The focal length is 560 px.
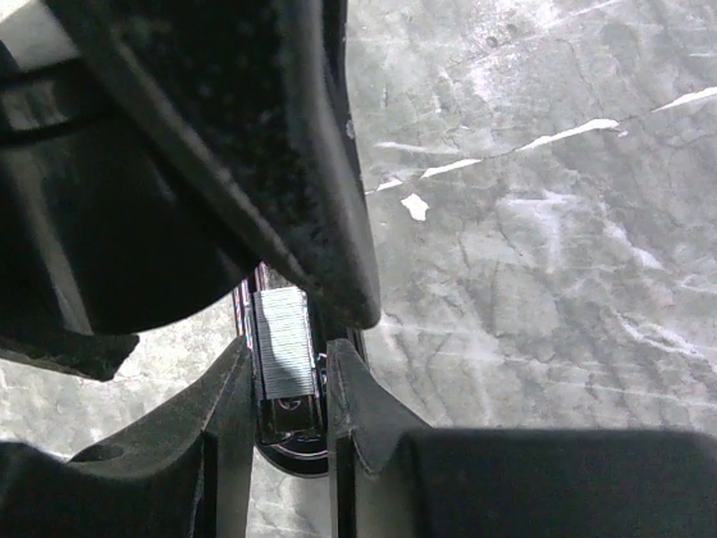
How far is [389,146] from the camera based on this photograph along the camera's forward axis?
173 millimetres

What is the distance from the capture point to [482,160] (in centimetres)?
17.0

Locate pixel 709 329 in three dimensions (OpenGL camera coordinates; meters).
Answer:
(0.096, -0.017, -0.158)

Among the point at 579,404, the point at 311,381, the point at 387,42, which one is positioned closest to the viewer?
the point at 311,381

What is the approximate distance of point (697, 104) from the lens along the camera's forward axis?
0.17 m

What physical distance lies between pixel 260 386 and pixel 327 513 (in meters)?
0.05

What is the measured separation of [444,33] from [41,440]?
0.592ft

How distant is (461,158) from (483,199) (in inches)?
0.56

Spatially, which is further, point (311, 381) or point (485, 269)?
point (485, 269)

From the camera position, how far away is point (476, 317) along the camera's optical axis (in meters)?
0.16

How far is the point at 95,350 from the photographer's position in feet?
0.22

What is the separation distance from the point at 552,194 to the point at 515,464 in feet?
0.48

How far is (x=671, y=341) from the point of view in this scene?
15.8cm

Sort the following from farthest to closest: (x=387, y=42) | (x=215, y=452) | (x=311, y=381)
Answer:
(x=387, y=42), (x=311, y=381), (x=215, y=452)

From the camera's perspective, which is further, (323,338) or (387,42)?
(387,42)

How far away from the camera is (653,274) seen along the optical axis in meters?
0.16

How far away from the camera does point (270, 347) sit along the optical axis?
5.40 inches

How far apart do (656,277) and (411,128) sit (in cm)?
8.2

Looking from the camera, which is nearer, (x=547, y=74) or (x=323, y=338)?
(x=323, y=338)

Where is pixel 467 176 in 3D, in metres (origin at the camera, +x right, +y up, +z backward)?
(0.032, 0.028, -0.169)

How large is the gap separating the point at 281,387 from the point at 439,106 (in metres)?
0.10

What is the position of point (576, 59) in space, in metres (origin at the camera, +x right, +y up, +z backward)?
(0.065, 0.063, -0.172)

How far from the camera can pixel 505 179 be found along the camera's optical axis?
0.17 m
